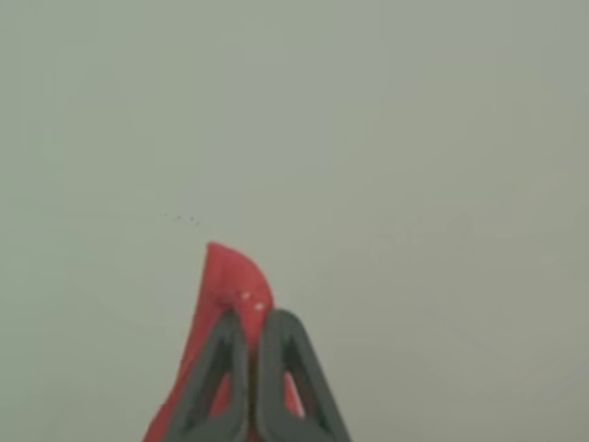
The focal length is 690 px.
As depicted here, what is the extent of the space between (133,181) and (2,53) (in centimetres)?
8.4

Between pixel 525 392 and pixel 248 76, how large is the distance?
0.24 m

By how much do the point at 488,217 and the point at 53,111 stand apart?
8.87 inches

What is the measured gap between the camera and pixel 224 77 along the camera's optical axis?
1.078 feet

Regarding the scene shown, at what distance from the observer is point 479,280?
373mm

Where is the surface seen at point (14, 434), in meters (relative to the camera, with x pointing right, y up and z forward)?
(-0.157, -0.120, 0.364)

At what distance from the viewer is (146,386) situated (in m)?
0.37

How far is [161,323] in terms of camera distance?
1.171 ft

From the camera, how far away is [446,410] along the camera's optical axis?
394 millimetres

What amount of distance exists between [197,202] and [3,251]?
102 mm

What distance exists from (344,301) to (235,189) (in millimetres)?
85

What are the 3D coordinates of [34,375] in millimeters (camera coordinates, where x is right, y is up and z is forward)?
(-141, -84, 356)

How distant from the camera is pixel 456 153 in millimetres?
353

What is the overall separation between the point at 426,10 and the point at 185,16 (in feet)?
0.37

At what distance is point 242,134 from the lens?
337 millimetres

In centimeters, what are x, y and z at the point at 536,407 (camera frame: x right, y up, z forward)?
(13.9, -10.9, 40.1)

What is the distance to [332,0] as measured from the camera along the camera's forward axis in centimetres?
32.6

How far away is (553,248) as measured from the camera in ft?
1.23
